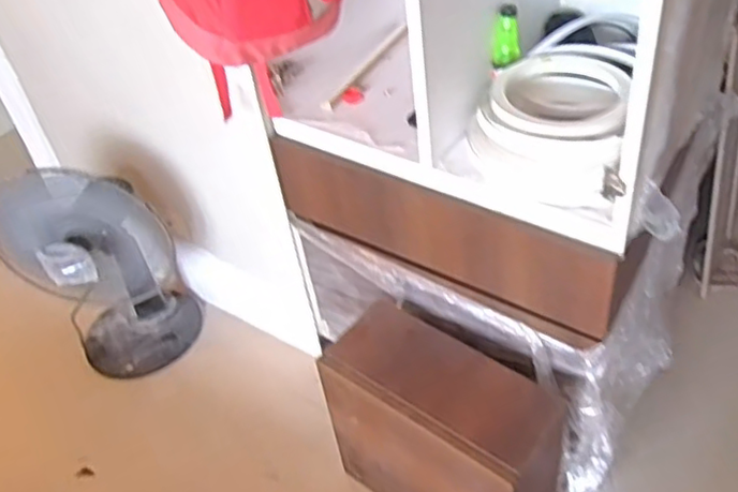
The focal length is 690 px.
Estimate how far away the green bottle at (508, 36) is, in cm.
130.6
